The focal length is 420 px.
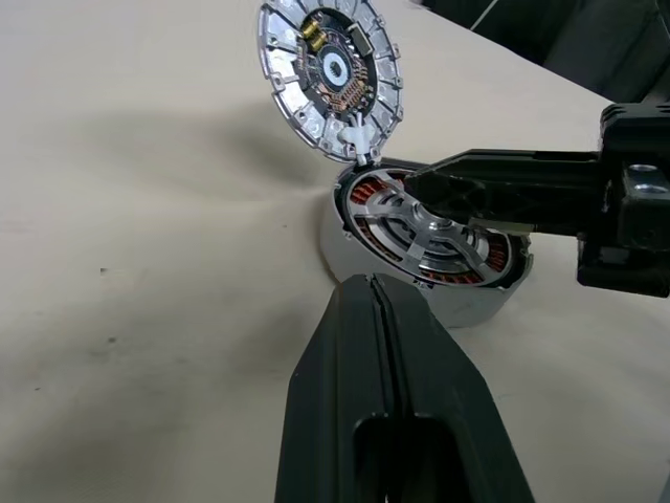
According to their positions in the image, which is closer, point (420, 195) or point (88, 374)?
point (88, 374)

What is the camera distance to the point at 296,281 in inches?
6.76

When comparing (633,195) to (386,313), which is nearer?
(386,313)

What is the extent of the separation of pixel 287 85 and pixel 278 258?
0.240ft

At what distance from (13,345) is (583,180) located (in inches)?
7.21

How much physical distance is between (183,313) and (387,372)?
0.325 ft

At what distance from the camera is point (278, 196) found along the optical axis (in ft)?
0.682

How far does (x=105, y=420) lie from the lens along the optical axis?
111mm

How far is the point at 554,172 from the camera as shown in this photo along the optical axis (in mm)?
136

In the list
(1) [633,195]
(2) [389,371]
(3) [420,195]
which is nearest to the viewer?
(2) [389,371]

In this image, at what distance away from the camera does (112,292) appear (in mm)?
140

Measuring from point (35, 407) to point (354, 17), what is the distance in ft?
0.662

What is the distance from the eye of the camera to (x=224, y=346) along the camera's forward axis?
0.137 m

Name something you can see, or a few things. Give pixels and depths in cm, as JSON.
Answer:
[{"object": "motor housing", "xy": [423, 252], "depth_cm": 17.0}]

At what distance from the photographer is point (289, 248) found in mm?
184

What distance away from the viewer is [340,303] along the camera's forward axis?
80mm

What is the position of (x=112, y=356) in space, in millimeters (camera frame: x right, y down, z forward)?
(-68, 31, 124)

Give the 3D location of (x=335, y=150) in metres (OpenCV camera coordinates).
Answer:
(0.000, -0.048, 0.189)
